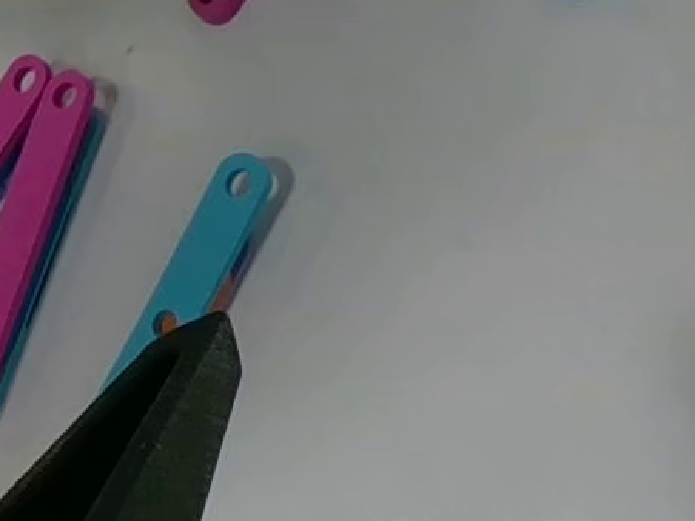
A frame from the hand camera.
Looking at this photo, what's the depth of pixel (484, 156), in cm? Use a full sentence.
Relative to the camera, pixel (484, 156) sits at a depth of 30.8 cm.
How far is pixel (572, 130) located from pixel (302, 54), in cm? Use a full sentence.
The Euclidean distance from pixel (572, 130) to pixel (302, 54) measures 10.0 cm.
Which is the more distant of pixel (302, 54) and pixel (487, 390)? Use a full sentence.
Of pixel (302, 54) and pixel (487, 390), the one sitting further away is pixel (302, 54).
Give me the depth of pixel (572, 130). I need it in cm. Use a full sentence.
Measured from the camera, pixel (572, 130) is 29.7 cm away.
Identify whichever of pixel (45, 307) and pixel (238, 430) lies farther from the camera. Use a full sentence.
Of pixel (45, 307) and pixel (238, 430), the one farther from the camera is pixel (45, 307).
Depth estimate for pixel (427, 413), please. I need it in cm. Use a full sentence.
The z-distance from the camera to pixel (427, 413) is 29.1 cm.
